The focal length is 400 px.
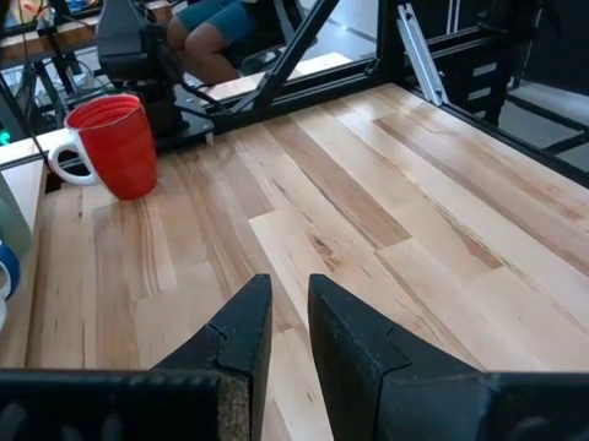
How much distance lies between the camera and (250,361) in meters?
0.061

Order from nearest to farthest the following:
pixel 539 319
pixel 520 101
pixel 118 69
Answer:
1. pixel 539 319
2. pixel 118 69
3. pixel 520 101

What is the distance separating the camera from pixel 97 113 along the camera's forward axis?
44.6 cm

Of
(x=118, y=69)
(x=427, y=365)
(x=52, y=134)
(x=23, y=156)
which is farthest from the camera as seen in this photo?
(x=52, y=134)

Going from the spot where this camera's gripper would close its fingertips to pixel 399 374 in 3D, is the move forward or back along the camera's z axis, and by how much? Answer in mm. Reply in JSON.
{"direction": "back", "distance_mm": 51}

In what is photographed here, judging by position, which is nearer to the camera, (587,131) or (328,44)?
(587,131)

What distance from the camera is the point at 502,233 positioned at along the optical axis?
379 millimetres

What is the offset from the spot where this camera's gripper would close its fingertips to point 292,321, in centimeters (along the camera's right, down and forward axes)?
(-0.2, 6.2, 21.2)

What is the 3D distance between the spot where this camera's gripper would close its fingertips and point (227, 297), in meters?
0.248

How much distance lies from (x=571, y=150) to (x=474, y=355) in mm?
2015

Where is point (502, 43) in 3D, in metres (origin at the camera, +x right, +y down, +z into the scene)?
(0.338, -0.290, 0.681)

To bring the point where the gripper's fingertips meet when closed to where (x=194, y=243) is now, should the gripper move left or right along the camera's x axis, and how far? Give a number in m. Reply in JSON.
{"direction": "left", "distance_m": 0.103}

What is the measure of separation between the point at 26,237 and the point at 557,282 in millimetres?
455

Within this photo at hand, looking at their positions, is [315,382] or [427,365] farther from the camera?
[315,382]

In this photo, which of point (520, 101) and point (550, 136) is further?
point (520, 101)

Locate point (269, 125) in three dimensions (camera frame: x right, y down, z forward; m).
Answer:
(-0.038, -0.139, 0.581)

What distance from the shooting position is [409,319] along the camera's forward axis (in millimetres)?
317

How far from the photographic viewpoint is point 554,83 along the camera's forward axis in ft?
7.580

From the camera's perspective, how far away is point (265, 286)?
96 mm

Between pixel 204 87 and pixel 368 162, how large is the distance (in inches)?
14.58

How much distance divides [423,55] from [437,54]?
8.9cm

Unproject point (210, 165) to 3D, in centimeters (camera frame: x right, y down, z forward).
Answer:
(-11.0, -7.1, 51.1)

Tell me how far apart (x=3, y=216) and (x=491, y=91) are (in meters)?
0.749

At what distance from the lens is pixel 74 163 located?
0.517 m

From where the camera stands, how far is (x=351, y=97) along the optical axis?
62.4cm

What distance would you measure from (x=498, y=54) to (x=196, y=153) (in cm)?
52.6

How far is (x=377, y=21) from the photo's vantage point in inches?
23.57
